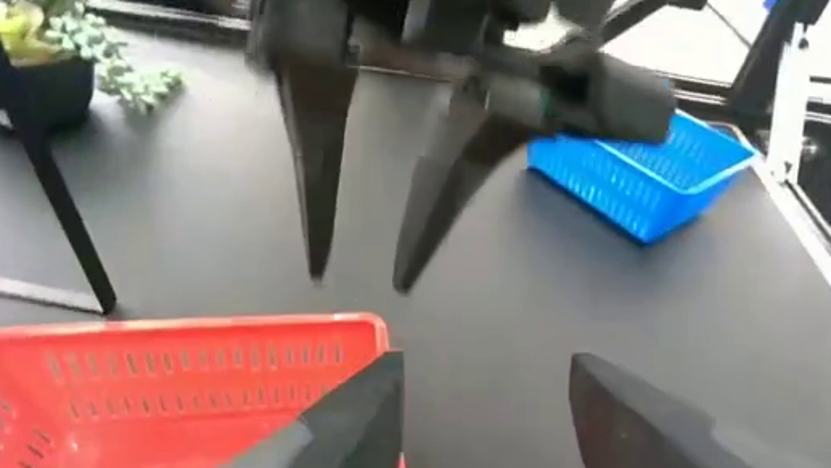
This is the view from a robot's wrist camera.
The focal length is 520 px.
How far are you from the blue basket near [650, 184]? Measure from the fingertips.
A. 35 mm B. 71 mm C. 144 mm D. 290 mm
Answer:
D.
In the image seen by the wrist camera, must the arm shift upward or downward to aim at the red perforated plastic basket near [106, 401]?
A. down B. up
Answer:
A.
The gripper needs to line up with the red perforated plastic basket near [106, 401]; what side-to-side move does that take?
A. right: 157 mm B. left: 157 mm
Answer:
B.
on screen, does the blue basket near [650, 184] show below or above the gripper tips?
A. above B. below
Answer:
A.
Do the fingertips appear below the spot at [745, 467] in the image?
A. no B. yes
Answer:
A.
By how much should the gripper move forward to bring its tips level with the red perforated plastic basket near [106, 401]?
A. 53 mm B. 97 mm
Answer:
B.
